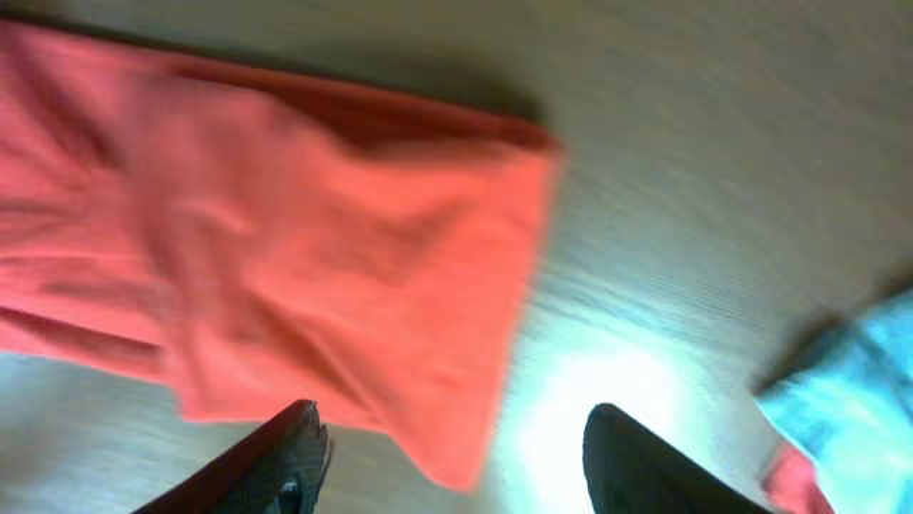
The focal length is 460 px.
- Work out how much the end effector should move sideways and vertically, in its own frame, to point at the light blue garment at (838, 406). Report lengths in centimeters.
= right by 19.9; down by 9.8
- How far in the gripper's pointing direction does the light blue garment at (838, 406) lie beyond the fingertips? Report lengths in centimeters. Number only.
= 11.3
